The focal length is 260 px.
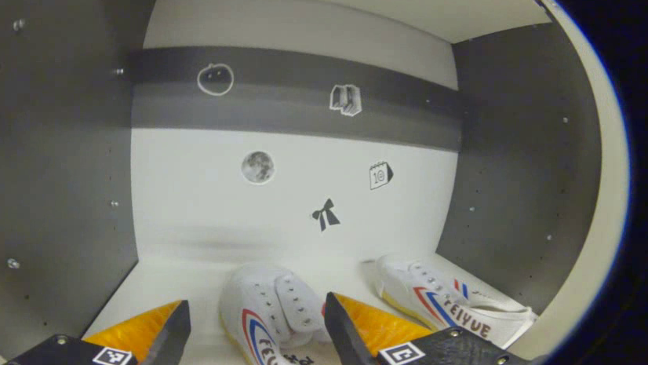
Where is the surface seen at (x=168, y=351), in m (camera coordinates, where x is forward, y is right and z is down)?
(0.076, -0.065, 0.094)

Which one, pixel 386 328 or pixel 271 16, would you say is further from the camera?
pixel 271 16

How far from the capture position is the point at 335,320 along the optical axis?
127 millimetres

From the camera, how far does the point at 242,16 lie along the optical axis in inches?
10.93

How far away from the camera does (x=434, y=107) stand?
414 mm

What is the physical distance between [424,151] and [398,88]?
0.130m

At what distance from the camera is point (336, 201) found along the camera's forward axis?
386 millimetres

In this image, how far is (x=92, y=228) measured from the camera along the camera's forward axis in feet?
0.571

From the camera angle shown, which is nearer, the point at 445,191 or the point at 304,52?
the point at 304,52

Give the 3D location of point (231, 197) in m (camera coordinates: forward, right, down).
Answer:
(0.331, -0.128, 0.024)

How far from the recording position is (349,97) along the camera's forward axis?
35.7 cm

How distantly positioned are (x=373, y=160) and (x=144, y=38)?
0.411 meters

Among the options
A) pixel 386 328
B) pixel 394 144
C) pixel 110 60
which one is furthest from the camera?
pixel 394 144

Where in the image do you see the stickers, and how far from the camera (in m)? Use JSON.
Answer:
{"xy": [326, 214], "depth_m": 0.386}

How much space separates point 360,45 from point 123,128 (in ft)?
1.246

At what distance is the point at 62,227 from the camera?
0.122m

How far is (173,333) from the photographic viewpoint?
0.296ft

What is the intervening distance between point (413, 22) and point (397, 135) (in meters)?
0.261
